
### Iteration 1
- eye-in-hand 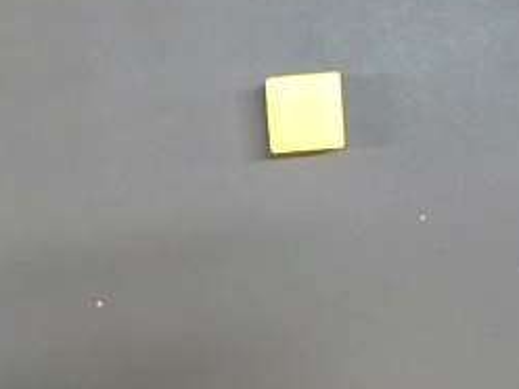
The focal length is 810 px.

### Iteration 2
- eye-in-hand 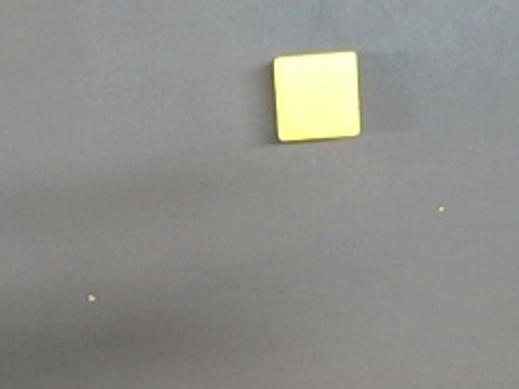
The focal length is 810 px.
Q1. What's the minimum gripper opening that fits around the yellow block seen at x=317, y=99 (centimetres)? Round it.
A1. 5 centimeters.

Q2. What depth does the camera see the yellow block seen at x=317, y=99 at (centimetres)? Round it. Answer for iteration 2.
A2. 48 centimeters.

